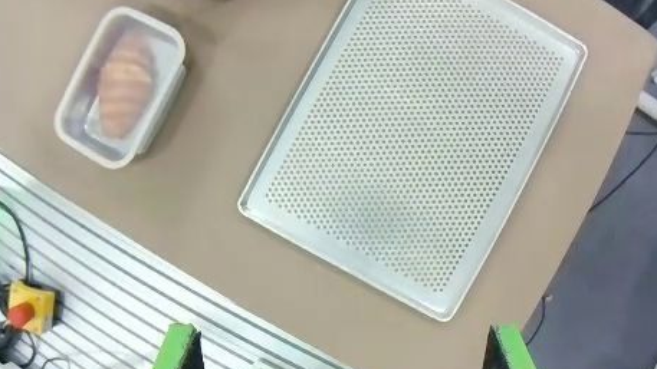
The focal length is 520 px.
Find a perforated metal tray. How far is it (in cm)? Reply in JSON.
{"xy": [416, 125], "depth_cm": 64.3}
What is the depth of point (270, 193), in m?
0.65
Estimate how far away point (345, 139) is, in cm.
64.8
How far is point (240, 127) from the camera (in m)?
0.66
